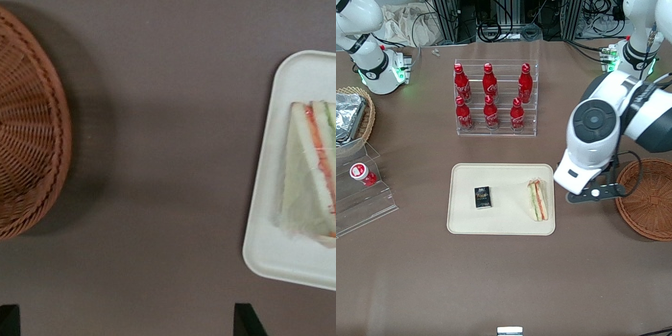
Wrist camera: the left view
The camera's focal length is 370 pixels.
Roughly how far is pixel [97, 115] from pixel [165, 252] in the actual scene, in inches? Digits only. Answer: 7.5
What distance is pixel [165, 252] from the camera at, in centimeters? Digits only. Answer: 48.0
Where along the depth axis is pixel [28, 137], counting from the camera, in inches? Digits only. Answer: 18.0
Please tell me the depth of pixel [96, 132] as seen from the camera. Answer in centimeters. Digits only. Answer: 45.5
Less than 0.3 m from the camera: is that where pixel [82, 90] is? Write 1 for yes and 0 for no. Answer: 0
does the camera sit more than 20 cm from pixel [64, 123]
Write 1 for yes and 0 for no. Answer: 1
